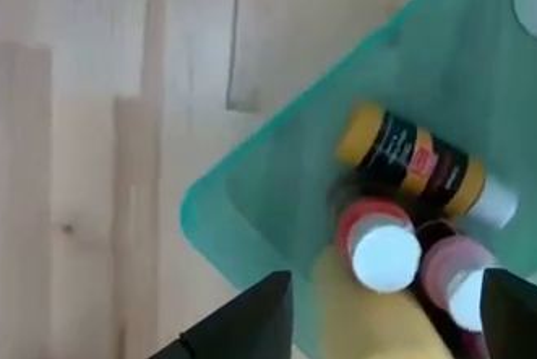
(1) How far are the fingers' ends from the tall yellow bottle at <385, 358>? Give it in meters. Round it. Digits only.
Solution: 0.07
